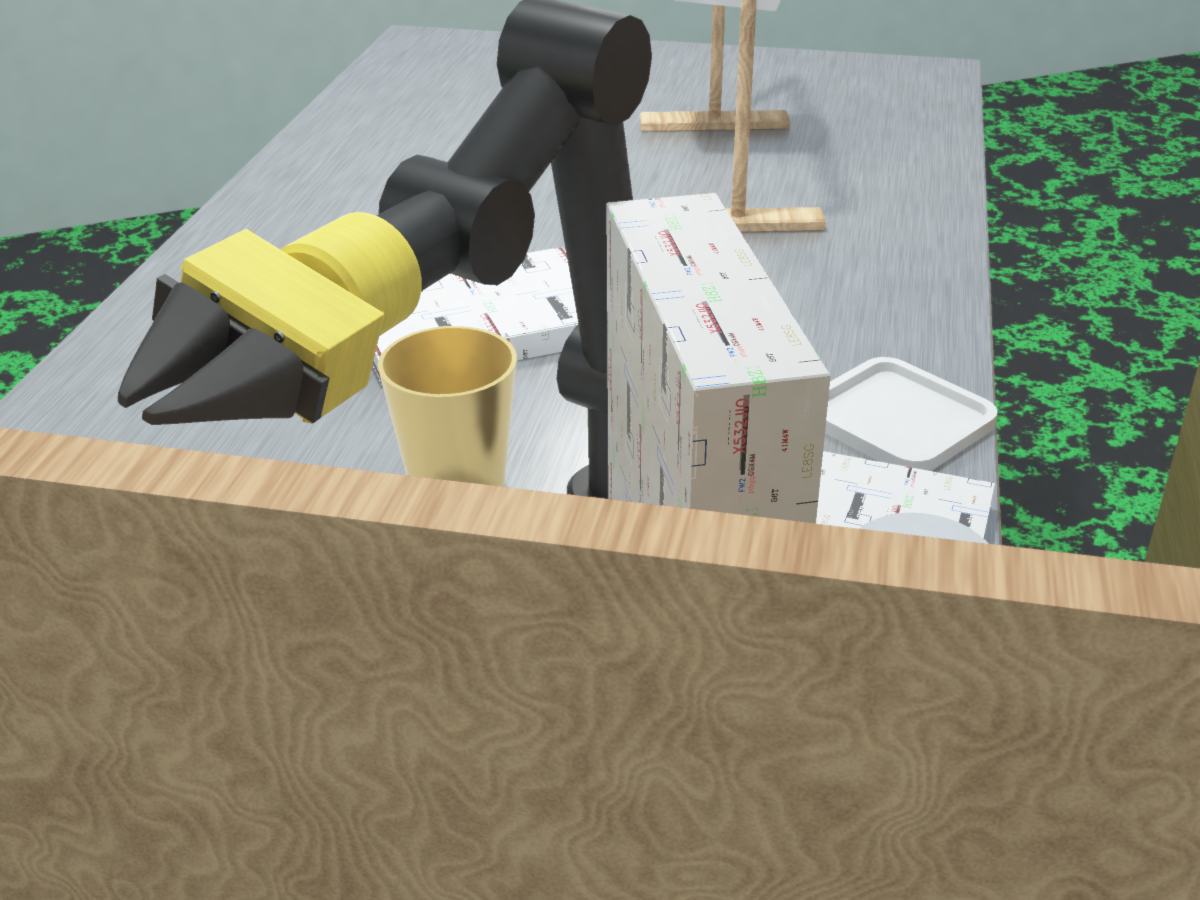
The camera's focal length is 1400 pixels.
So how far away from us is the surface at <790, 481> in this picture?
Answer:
58.6cm
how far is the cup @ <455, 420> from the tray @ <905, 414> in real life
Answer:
35.4cm
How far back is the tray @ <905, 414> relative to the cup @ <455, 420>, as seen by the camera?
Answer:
15.7cm
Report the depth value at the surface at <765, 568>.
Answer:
32.4cm
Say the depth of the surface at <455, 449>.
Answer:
89.7cm
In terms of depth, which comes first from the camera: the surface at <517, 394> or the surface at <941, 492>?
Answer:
the surface at <941, 492>
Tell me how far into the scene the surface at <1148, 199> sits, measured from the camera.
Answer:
332.2cm
